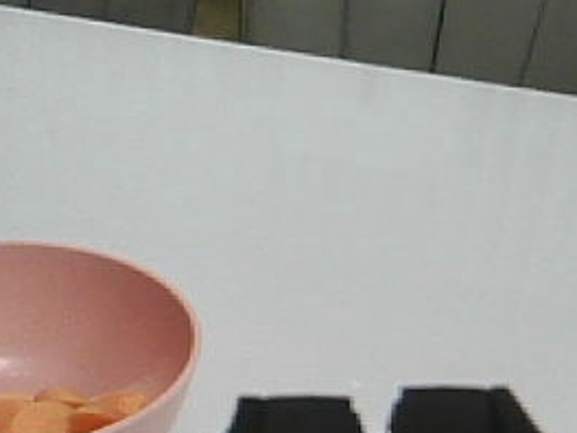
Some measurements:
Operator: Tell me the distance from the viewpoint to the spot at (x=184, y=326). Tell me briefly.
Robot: I'd estimate 15.8 inches.
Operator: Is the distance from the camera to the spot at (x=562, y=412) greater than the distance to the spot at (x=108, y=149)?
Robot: No
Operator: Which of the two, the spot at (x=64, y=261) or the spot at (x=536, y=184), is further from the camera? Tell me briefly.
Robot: It would be the spot at (x=536, y=184).
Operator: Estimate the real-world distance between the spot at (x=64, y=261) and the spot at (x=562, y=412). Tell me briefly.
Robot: About 8.8 inches apart.
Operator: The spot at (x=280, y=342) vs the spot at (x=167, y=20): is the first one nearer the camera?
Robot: Yes
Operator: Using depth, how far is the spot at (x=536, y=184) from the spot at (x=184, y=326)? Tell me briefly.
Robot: Estimated: 14.6 inches.
